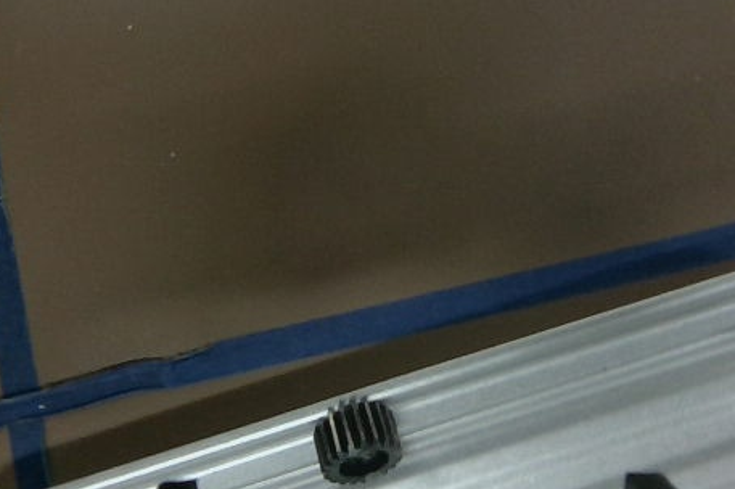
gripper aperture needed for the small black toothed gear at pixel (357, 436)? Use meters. I'd estimate 0.021 m.
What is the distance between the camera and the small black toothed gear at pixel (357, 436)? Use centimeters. It's roughly 18.9 cm from the lens.
